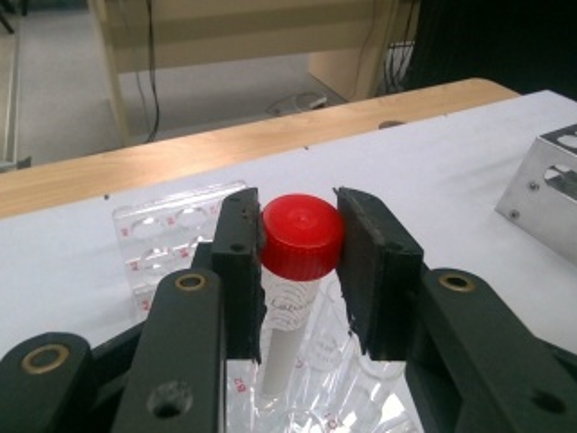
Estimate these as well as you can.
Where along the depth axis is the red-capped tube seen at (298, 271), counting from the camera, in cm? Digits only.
10

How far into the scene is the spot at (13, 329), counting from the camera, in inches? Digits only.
9

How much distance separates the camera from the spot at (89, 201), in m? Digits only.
0.32

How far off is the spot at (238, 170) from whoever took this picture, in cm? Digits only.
37

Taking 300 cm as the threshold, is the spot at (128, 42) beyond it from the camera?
No

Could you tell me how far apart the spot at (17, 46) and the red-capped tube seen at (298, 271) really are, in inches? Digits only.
121

